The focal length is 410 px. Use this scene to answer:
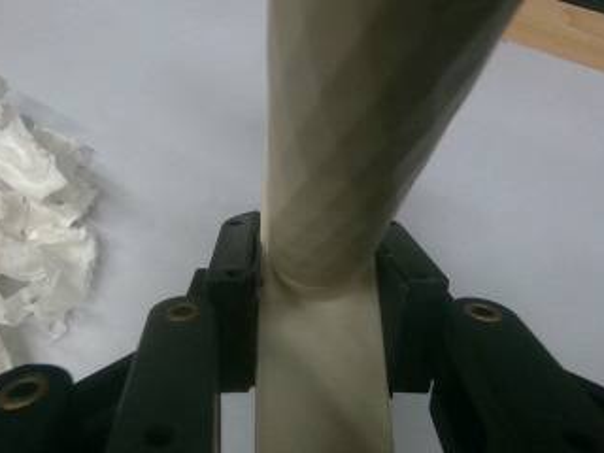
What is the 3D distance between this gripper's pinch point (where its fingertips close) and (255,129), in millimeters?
129

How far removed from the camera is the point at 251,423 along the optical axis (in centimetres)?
15.0

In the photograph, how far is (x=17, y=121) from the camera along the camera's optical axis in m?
0.172

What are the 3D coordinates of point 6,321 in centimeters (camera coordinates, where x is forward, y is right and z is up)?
(15.6, -12.0, -3.9)

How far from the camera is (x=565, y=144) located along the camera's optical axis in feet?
0.764

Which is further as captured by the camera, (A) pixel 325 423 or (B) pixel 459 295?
(B) pixel 459 295

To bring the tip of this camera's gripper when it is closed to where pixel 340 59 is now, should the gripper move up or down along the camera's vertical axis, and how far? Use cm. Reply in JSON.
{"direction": "up", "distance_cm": 2.3}

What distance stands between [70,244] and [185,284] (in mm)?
55

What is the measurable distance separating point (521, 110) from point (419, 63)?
0.782 feet

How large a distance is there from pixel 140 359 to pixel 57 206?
14.5 cm

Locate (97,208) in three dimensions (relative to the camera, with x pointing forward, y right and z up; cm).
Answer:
(19.3, -10.1, 0.9)

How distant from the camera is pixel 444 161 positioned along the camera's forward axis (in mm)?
222

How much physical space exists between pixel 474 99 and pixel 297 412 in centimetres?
22.6

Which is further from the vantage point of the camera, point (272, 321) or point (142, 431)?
point (272, 321)

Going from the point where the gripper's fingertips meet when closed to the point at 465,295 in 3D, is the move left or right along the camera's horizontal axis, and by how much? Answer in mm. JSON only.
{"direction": "right", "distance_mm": 72}

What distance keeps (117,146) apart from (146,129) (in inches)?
0.71

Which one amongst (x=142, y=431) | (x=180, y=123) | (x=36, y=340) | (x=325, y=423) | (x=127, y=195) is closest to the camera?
(x=142, y=431)

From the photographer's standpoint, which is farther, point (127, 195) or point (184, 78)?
point (184, 78)

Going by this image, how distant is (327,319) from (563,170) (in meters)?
0.197

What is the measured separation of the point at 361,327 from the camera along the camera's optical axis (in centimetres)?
8.3

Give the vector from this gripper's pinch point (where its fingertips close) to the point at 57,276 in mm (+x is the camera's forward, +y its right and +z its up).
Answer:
(53, -103, -15)

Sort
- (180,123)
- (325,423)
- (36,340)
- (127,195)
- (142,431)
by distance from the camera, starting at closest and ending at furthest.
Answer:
(142,431) → (325,423) → (36,340) → (127,195) → (180,123)

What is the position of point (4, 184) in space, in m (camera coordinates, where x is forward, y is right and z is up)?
(0.170, -0.131, 0.019)

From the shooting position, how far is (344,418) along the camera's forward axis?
74mm

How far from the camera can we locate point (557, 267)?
0.643ft

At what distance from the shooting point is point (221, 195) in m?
0.202

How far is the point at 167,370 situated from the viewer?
0.188 ft
